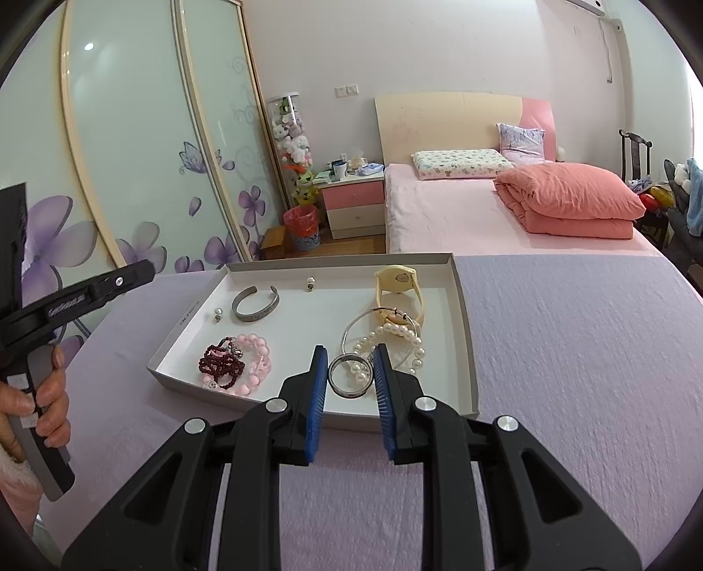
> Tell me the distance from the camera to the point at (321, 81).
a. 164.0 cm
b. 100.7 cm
a
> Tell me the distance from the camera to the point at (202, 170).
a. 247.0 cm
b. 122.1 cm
b
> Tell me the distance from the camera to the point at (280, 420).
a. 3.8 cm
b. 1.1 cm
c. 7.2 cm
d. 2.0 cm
c
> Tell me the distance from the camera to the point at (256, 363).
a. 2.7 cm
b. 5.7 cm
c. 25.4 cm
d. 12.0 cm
c
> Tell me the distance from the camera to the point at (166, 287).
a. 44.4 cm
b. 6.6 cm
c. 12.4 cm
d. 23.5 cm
a
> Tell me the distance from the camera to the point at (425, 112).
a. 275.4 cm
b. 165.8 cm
b
